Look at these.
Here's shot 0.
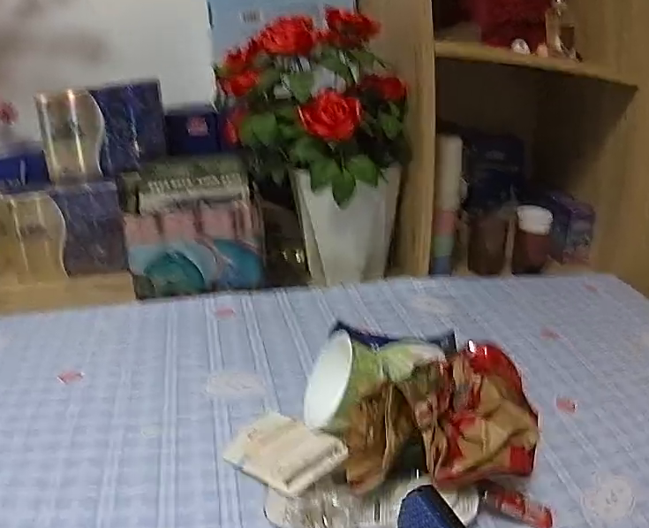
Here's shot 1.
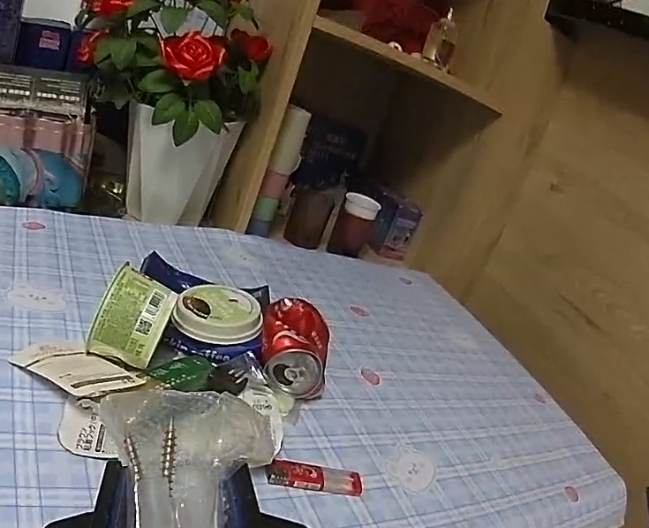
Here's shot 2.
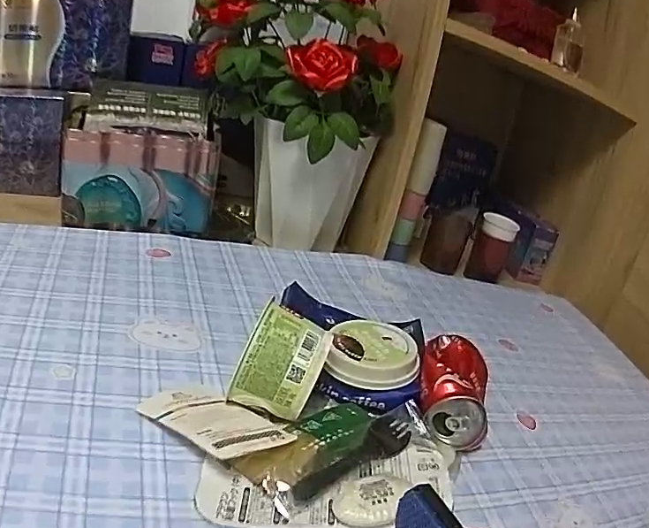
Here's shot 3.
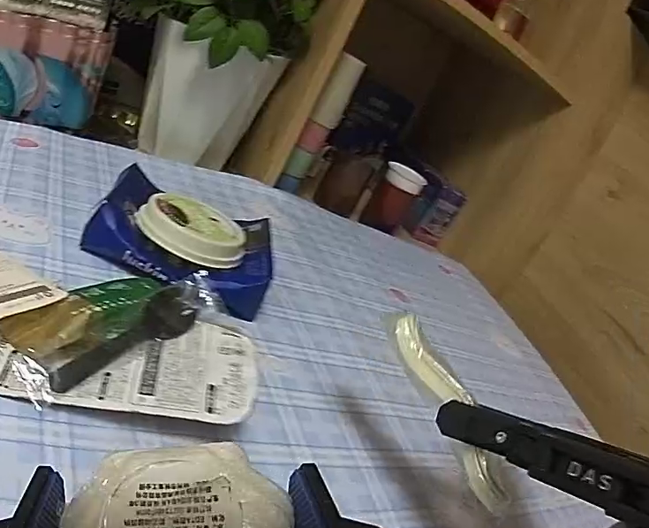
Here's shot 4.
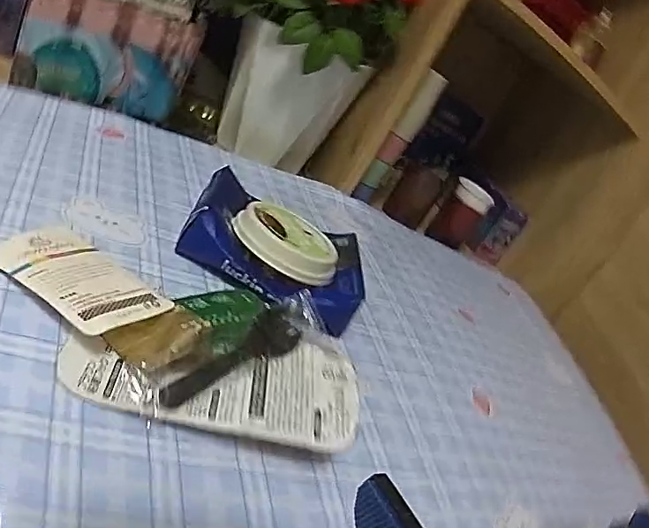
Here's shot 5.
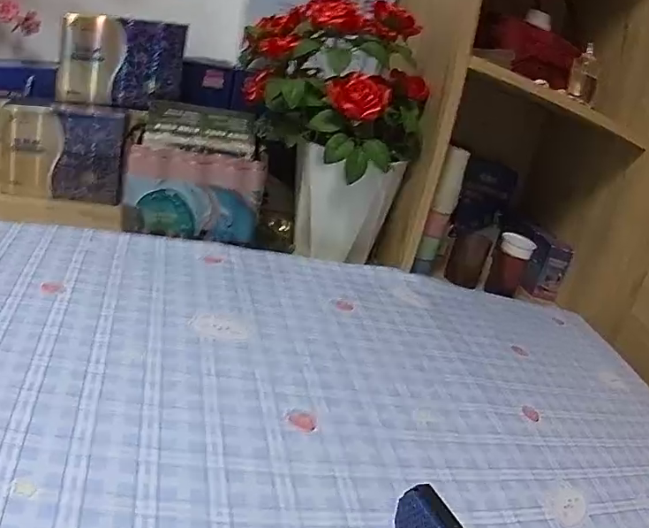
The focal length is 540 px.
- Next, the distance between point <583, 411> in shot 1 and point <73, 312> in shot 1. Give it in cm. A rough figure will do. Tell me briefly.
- approx 82 centimeters
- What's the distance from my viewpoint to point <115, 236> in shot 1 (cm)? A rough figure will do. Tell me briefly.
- About 68 centimeters from the camera.
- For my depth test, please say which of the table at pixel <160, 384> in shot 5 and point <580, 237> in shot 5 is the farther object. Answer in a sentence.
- The farther one is point <580, 237> in shot 5.
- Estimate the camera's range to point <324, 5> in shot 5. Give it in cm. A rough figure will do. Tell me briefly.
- Depth: 70 centimeters.
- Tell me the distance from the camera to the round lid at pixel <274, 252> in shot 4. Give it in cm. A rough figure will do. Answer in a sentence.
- It's roughly 40 centimeters from the lens.
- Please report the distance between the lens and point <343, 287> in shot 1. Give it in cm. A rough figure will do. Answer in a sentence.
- It's 82 centimeters away.
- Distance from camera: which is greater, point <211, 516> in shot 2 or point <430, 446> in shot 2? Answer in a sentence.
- Point <430, 446> in shot 2 is further.
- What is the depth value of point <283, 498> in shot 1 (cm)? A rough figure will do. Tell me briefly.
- Looks like 39 centimeters.
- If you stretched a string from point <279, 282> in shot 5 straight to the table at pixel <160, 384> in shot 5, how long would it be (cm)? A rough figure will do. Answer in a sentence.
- I'd say 28 centimeters.
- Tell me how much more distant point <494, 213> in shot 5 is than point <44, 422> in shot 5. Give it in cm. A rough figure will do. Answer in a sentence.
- Point <494, 213> in shot 5 is 82 centimeters farther back.
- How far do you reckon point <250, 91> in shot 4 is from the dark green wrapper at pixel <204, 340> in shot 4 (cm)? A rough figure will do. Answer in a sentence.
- It comes to 44 centimeters.
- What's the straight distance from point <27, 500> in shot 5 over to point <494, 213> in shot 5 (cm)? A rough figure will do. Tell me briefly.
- About 110 centimeters apart.
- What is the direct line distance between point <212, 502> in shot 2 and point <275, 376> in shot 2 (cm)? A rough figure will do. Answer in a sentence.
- The distance is about 10 centimeters.
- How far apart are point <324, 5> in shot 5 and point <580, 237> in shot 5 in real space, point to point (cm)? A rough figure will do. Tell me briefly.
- Close to 68 centimeters.
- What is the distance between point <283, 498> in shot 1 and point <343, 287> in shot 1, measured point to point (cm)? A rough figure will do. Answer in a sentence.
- I get 45 centimeters.
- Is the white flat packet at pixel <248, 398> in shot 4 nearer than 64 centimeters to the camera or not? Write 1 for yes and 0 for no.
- 1
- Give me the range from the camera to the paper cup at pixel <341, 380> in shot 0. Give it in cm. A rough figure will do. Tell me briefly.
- Close to 45 centimeters.
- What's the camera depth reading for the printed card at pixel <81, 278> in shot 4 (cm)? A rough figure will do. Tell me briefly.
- 30 centimeters from the camera.
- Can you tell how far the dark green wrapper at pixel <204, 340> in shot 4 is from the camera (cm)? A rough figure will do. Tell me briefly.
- Looks like 30 centimeters.
